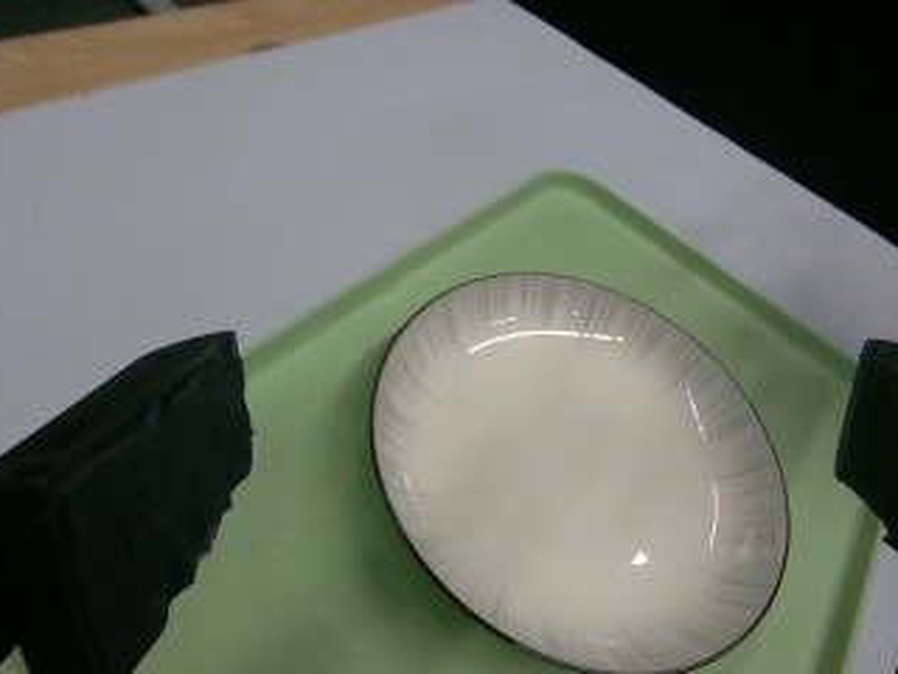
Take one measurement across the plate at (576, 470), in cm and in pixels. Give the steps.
Physical span ≈ 17.8 cm
Opposite edges: (418, 311), (743, 637)
Apparent span = √((743 - 418)² + (637 - 311)²) = 460 px
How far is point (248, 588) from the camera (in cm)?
21.0
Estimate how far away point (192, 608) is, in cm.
20.2
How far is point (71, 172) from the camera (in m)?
0.31
